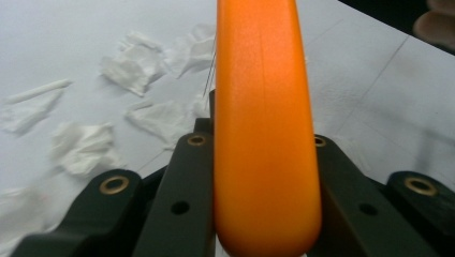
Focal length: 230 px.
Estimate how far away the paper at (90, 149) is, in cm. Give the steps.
Physical size ~ 4.2 cm
Edge pixels: (52, 149), (115, 149)
Apparent size = 115 - 52 = 63 px
Distance = focal length * physical size / apparent size = 230 * 4.2 / 63 = 15.3 cm
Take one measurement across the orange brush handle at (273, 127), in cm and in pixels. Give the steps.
Physical size ~ 2.8 cm
Edge pixels: (215, 127), (311, 127)
Apparent size = 311 - 215 = 96 px
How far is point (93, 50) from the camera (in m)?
0.23
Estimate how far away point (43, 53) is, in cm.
21.4
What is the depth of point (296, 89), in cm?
6.9
